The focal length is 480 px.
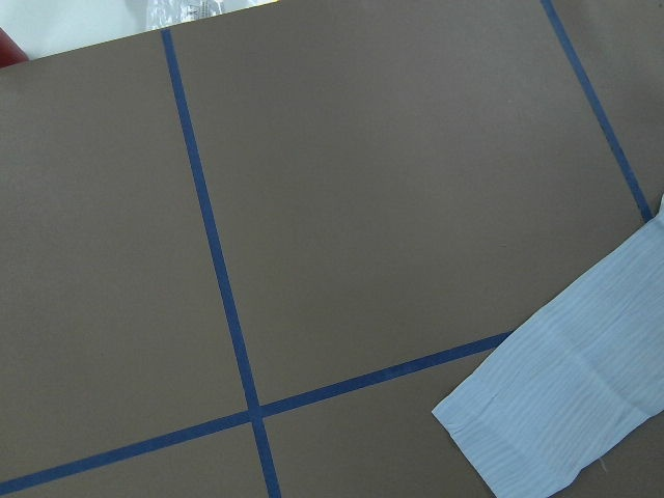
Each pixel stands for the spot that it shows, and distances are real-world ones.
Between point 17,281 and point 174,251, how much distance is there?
0.142m

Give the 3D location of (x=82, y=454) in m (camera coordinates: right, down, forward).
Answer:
(-0.206, 0.168, 0.397)

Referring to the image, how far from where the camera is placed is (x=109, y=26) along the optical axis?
1.911 ft

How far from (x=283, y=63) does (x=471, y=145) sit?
20.6 centimetres

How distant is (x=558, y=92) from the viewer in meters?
0.486

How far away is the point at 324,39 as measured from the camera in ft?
1.640

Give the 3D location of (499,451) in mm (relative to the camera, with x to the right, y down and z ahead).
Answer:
(138, 166, 399)

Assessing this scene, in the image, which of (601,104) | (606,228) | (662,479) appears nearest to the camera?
(662,479)

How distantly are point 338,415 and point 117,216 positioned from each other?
10.64 inches

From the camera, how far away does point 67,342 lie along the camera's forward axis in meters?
0.419

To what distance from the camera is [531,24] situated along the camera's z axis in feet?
1.663

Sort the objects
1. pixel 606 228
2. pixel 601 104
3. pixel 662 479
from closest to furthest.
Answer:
pixel 662 479, pixel 606 228, pixel 601 104

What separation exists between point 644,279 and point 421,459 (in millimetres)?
258

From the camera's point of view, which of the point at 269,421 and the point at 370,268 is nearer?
the point at 269,421

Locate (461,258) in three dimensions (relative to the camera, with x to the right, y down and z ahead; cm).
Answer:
(11.8, 0.6, 44.2)

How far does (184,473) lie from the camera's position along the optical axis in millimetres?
394

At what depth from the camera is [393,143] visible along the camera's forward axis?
0.470 metres

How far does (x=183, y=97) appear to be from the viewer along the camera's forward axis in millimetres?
482

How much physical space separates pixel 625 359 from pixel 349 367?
240 mm

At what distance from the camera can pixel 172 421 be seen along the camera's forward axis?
0.404 metres

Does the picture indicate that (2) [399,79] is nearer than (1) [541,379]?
No

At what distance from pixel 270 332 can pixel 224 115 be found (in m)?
0.218

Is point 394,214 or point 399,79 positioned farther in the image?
point 399,79
